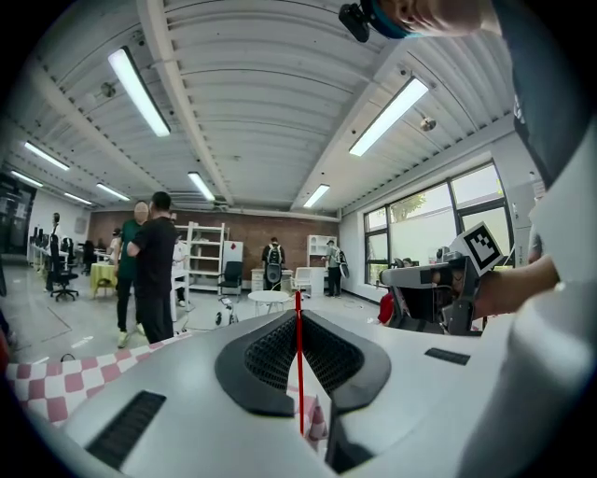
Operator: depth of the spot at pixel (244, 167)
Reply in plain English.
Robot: About 2.61m.
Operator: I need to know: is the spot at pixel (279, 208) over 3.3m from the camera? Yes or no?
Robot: yes
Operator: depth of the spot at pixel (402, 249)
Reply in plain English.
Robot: About 2.93m from the camera.
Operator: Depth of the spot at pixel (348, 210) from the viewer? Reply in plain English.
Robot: About 4.60m from the camera.
